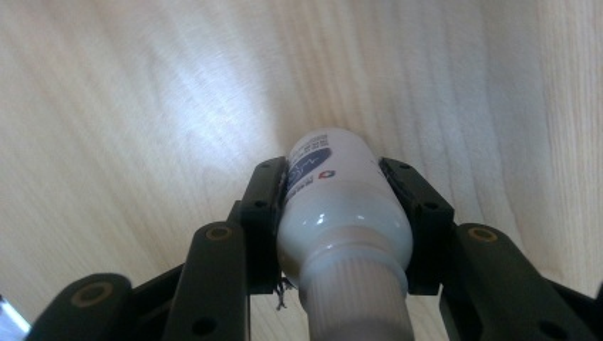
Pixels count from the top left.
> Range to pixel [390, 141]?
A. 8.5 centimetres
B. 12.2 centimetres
B
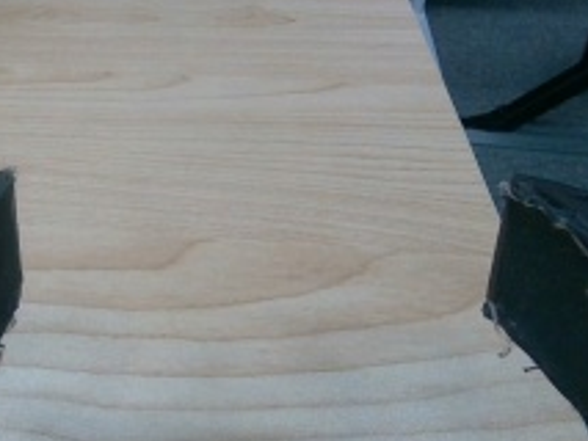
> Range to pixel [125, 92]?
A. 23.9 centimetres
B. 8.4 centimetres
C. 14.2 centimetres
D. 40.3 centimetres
A
